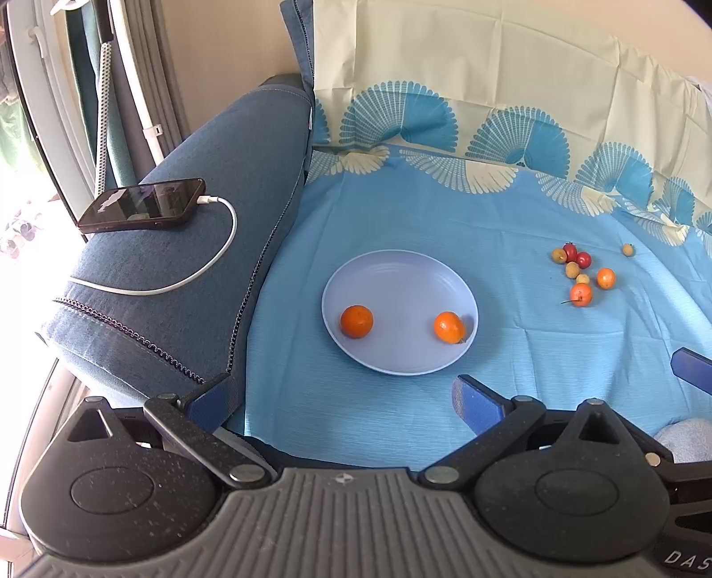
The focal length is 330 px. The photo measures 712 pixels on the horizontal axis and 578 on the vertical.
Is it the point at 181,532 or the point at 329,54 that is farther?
the point at 329,54

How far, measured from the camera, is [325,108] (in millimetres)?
628

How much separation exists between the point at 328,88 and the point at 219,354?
1.905ft

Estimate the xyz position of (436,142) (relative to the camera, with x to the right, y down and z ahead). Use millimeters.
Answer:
(199, -347, 665)

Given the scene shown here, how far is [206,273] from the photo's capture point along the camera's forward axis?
1.027 ft

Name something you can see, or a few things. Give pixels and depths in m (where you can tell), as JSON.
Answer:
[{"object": "white cable", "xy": [206, 267]}, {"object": "pale blue plate", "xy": [401, 285], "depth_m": 0.454}, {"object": "black phone", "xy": [143, 205], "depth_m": 0.308}]

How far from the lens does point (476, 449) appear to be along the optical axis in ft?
0.225

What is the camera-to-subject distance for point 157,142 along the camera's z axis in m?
0.662

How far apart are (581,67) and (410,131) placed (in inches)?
18.39

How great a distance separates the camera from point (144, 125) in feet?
2.028

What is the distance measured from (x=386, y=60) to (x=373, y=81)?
0.185 feet

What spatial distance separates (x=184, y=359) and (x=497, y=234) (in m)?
0.524

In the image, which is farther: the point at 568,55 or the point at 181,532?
the point at 568,55

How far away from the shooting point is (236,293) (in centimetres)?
37.8

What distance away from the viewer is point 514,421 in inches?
3.12

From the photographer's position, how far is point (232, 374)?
330 mm

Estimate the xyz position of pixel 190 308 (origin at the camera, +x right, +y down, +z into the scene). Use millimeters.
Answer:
(-148, 10, 287)

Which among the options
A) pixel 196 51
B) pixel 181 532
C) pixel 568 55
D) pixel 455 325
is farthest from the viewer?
pixel 196 51
